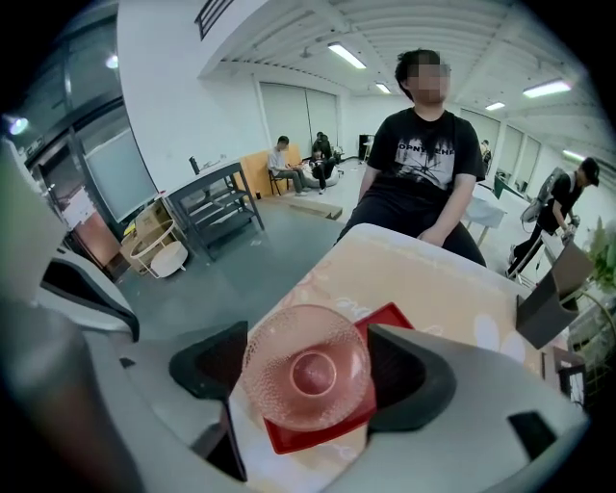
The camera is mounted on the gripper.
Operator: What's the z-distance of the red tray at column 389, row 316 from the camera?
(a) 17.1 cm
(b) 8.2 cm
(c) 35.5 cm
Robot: a
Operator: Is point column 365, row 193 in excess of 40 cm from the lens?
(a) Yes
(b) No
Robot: a
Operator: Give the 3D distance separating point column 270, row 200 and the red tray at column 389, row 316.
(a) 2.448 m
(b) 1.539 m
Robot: a
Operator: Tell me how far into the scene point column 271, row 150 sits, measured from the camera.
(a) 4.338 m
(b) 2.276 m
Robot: b
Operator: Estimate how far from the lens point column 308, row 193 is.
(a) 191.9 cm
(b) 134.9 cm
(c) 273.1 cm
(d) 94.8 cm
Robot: c
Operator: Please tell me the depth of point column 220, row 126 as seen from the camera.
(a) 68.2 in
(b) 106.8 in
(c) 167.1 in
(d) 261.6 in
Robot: a
